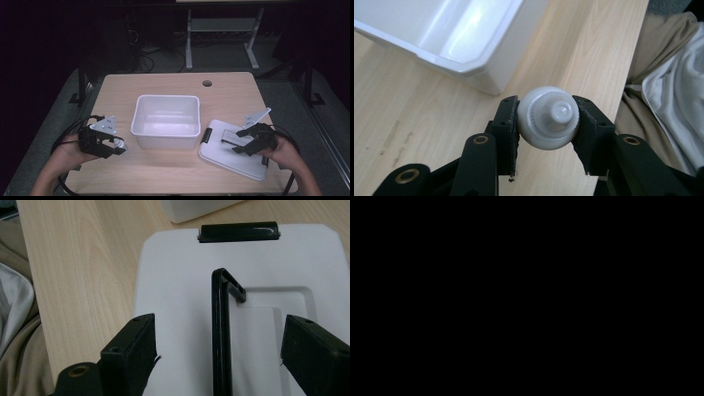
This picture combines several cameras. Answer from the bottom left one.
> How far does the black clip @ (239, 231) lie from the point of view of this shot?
The depth of the black clip @ (239, 231) is 18.1cm.
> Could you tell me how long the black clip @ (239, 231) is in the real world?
The longest side of the black clip @ (239, 231) is approximately 6.8cm.
